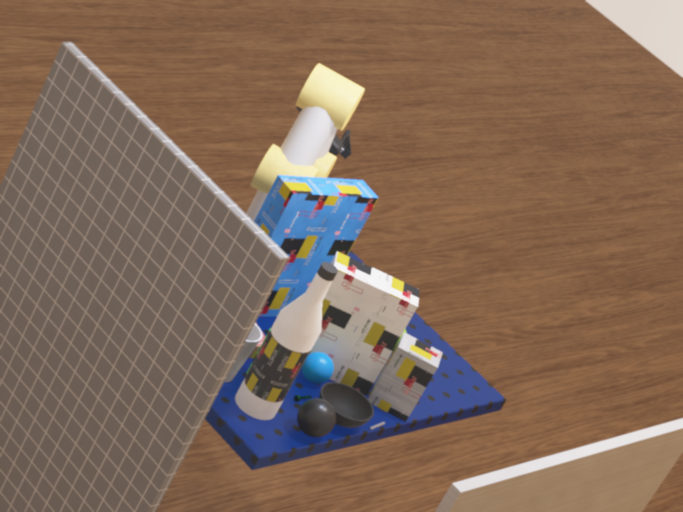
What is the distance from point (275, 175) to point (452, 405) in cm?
54.1

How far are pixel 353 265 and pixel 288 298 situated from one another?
200 mm

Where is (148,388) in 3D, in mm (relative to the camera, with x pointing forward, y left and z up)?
(2986, 299, -206)

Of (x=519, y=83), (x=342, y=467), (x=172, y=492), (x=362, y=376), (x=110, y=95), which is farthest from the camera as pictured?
(x=519, y=83)

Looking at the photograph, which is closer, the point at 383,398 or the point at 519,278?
the point at 383,398

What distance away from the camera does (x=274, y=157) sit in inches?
140.10

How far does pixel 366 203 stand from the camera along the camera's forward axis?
11.473 ft

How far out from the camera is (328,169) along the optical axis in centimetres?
362.3

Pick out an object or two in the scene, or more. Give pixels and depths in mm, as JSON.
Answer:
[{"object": "ball", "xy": [318, 368], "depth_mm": 3399}, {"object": "bowl", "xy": [347, 404], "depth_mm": 3404}]

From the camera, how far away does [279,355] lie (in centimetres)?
320.0

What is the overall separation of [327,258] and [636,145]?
149.03 inches

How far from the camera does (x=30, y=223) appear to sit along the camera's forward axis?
10.289 ft

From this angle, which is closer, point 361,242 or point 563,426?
point 563,426

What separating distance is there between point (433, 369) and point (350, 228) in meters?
0.310

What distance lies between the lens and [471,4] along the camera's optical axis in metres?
7.610

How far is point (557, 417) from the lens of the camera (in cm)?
515.2

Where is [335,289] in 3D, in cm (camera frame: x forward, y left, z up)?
(338.5, 1.0, -5.9)

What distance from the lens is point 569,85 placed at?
7339 mm
